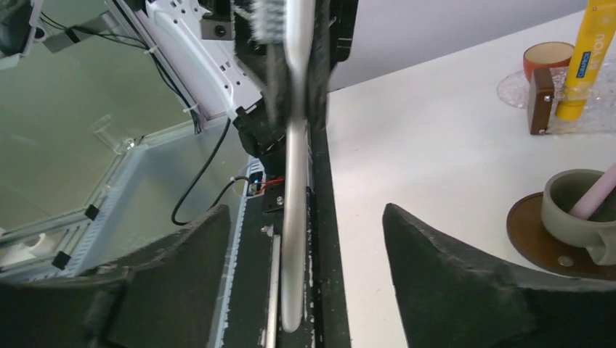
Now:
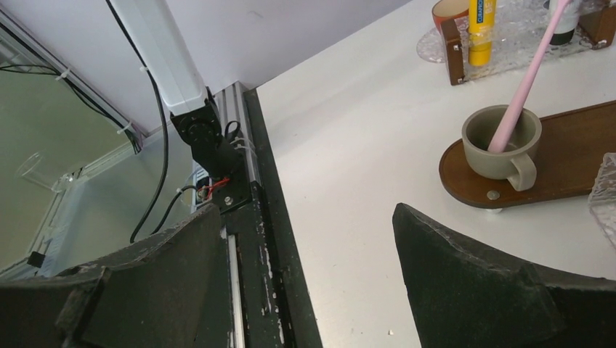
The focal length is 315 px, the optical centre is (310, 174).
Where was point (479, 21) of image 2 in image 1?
[579, 75]
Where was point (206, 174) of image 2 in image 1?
[261, 169]
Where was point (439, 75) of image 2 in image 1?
[517, 120]
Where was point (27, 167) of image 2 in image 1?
[99, 125]
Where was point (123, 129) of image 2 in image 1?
[189, 109]
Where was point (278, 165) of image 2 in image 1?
[334, 176]
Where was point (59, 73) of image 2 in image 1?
[148, 48]
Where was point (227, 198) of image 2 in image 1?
[279, 197]
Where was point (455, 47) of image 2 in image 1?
[546, 98]
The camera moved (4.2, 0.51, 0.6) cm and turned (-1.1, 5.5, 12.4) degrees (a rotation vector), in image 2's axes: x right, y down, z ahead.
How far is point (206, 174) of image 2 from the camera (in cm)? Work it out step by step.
Match in image 1: (261, 169)
Lens distortion: small
With the camera's turn undone = (261, 169) rotated by (1.1, -5.5, -12.4) degrees = (229, 177)
Disparity in x = 229 - 206 = 23 px
Pixels from centre = 229 - 310 = -81 px
Depth = (focal length * move right - pixels from centre * move ahead) / disparity = (315 * 4.2 - (-81) * 0.6) / 23 = (1323 - (-48.6)) / 23 = 1371.6 / 23 = 59.6 cm
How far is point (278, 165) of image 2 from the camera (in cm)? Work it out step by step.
Match in image 1: (334, 176)
Lens distortion: small
With the camera's turn undone = (334, 176) rotated by (1.1, -5.5, -12.4) degrees = (303, 168)
Disparity in x = 303 - 278 = 25 px
Pixels from centre = 303 - 310 = -7 px
Depth = (focal length * move right - pixels from centre * move ahead) / disparity = (315 * 4.2 - (-7) * 0.6) / 25 = (1323 - (-4.2)) / 25 = 1327.2 / 25 = 53.1 cm
